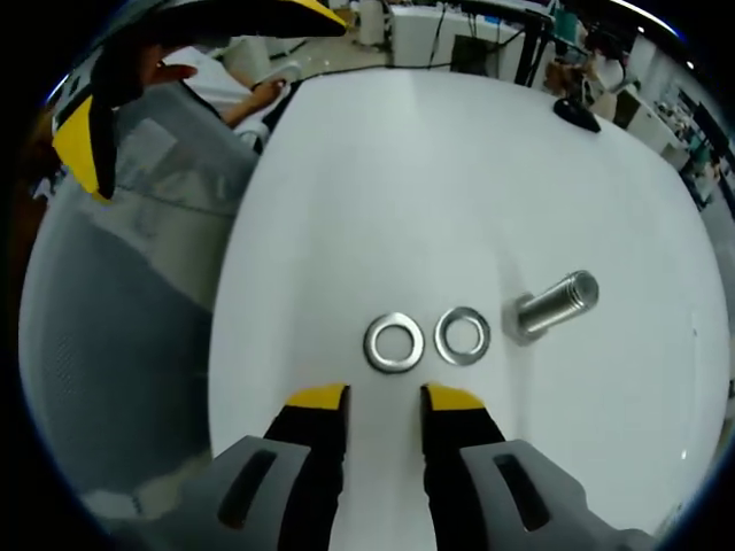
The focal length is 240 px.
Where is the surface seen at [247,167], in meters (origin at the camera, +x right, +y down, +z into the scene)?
(-0.143, -0.125, 0.220)

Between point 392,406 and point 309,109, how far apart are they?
0.32 meters

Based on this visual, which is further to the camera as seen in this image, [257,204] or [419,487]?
[257,204]

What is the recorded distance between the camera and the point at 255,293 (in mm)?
152

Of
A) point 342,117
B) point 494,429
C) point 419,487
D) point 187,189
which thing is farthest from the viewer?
point 342,117

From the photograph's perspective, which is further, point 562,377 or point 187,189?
point 187,189

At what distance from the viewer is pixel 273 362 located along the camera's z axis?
13.4 centimetres

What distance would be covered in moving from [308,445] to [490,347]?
0.11 m

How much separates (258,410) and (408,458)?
9.4cm

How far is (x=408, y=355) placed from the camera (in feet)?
0.43

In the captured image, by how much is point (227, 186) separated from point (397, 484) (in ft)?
0.96

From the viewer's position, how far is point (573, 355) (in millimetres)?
121

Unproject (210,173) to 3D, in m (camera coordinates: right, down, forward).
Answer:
(-0.168, -0.108, 0.186)

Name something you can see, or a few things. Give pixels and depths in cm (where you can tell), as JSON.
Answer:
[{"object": "bolt", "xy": [557, 305], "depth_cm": 8.6}, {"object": "grey chair", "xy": [125, 286]}]

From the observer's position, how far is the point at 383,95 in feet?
0.80

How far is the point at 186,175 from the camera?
162 millimetres

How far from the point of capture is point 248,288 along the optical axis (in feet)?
0.51

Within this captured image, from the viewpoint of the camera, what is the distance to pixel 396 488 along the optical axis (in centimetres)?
10.2
